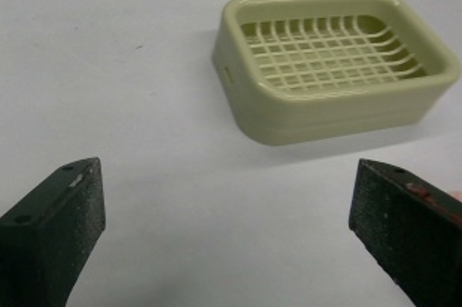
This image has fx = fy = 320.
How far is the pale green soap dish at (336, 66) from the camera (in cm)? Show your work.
True size ≈ 13.0 cm
Opposite edges: (218, 72), (458, 61)
Size in the image = √((458 − 218)² + (72 − 61)²) = 240 px
Distance from the camera = focal length × true size / size in the image = 320 × 13.0 / 240 = 17.3 cm
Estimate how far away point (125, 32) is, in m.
0.211
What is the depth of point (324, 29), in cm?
20.9
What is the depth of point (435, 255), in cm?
6.5
